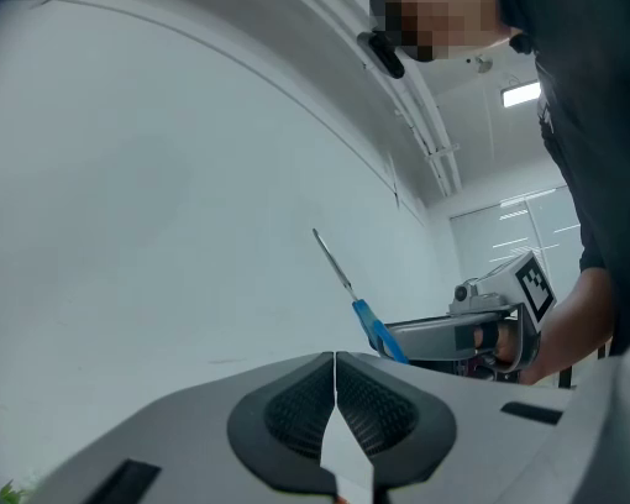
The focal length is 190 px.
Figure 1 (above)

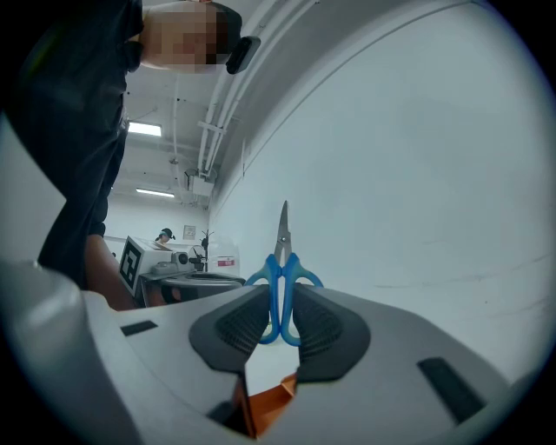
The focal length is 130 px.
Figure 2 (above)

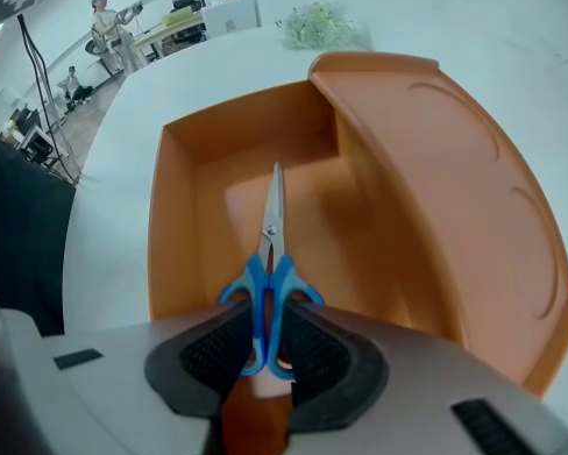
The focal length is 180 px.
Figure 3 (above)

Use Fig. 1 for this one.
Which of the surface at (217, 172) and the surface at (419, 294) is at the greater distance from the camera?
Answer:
The surface at (419, 294).
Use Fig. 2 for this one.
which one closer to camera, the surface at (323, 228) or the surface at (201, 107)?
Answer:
The surface at (323, 228).
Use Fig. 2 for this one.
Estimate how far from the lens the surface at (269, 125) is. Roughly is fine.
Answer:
111 cm.
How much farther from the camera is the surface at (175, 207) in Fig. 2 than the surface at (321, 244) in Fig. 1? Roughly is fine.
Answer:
350 cm.
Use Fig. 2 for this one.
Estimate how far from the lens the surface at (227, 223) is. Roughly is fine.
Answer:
191 cm.
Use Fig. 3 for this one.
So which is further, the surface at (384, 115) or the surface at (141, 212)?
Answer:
The surface at (141, 212).
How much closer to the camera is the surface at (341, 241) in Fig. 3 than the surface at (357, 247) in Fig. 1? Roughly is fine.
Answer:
74 cm.
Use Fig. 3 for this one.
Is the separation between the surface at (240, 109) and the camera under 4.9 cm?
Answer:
Nope.
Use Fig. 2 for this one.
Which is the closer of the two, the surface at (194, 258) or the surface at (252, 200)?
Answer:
The surface at (252, 200).
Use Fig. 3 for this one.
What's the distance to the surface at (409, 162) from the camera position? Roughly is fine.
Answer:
7 cm.
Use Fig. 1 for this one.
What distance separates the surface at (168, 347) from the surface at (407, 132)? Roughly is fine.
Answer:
311 cm.
